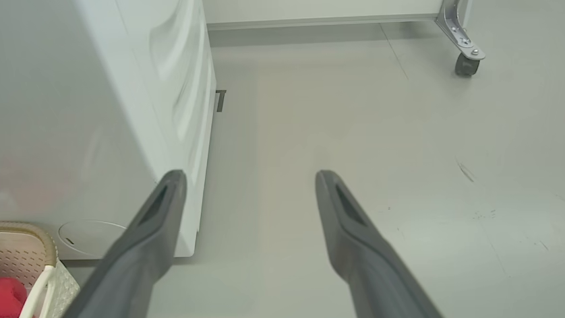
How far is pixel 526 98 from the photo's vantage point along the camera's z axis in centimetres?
76.0

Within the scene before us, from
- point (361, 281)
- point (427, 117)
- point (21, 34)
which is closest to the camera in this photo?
point (361, 281)

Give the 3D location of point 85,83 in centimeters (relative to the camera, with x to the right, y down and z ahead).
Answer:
(-15.1, -5.9, 23.7)

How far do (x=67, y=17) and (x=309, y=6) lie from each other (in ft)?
2.39

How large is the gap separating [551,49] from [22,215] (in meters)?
1.16

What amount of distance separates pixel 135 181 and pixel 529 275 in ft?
1.74

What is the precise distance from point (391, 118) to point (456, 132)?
12.2 centimetres

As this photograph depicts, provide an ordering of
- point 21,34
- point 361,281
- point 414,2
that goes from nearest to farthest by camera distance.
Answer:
point 361,281 < point 21,34 < point 414,2

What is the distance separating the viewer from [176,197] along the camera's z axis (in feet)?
0.31

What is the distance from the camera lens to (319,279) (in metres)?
0.47

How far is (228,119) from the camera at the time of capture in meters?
0.73

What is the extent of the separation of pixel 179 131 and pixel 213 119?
306mm

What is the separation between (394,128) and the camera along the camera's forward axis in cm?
69.8

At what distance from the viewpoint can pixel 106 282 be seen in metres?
0.06

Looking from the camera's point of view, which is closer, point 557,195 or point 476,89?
point 557,195

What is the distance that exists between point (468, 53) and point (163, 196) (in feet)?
2.82

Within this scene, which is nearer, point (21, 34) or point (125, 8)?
point (21, 34)

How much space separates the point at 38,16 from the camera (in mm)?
199

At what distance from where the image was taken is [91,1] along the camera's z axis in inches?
8.32

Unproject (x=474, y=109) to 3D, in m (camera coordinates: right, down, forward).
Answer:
(0.390, -0.101, 0.736)

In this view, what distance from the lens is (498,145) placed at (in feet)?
2.17

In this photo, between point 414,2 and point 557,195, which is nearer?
point 557,195

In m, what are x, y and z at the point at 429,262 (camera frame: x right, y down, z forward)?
(0.207, 0.148, 0.491)
